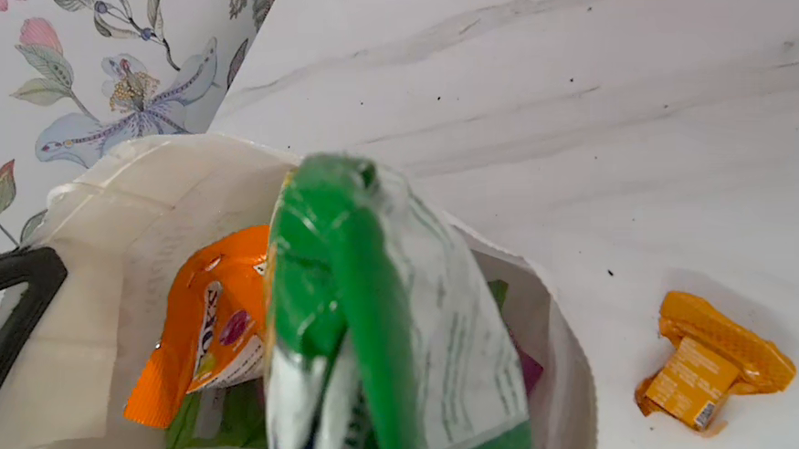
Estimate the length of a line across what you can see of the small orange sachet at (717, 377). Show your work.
Physical size ≈ 5.9 cm
Opposite edges: (701, 430), (734, 322)
Apparent size = √((734 - 701)² + (430 - 322)²) = 113 px
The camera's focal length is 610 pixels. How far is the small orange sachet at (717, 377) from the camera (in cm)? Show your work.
Depth = focal length × physical size / apparent size = 610 × 5.9 / 113 = 31.8 cm
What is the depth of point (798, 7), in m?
0.411
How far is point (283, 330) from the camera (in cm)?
8.2
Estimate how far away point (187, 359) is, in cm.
27.9
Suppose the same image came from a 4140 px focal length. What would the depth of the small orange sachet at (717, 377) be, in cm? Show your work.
Depth = focal length × physical size / apparent size = 4140 × 5.9 / 113 = 216.2 cm
